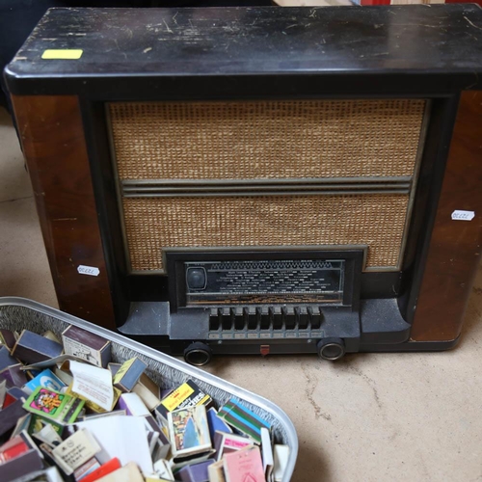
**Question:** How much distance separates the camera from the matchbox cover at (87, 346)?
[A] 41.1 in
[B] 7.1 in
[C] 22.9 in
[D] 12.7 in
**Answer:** A

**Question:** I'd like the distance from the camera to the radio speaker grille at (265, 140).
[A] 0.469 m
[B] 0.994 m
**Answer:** B

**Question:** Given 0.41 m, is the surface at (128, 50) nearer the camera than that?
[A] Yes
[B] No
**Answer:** B

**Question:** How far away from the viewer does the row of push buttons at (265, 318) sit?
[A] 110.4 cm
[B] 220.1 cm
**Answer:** A

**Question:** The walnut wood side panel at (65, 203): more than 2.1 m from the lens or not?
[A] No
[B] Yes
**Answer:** A

